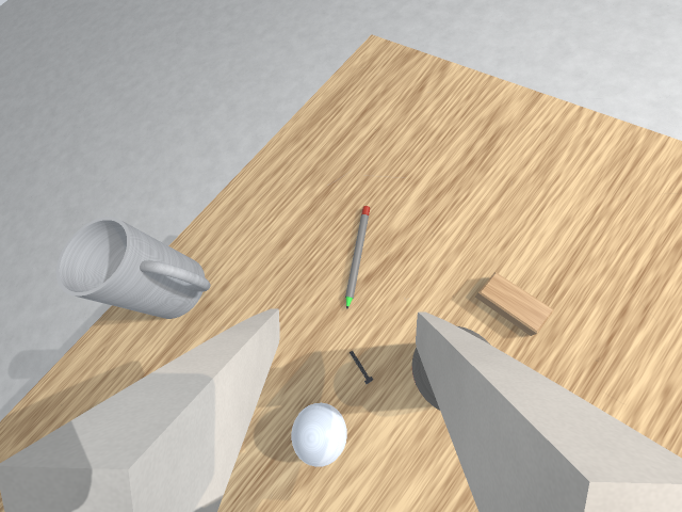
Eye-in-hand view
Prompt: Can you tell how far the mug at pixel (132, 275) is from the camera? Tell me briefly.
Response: The depth of the mug at pixel (132, 275) is 25.4 cm.

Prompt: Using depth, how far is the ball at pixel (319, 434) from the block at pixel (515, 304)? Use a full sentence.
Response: A straight line from the ball at pixel (319, 434) to the block at pixel (515, 304) would be 18.0 cm long.

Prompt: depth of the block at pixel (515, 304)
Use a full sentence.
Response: From the lens, the block at pixel (515, 304) is about 24.8 cm away.

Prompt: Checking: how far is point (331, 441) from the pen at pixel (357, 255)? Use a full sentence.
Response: The distance separating point (331, 441) and the pen at pixel (357, 255) is roughly 15.7 cm.

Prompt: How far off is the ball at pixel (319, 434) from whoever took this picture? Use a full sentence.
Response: The ball at pixel (319, 434) appears at a camera distance of 22.2 cm.

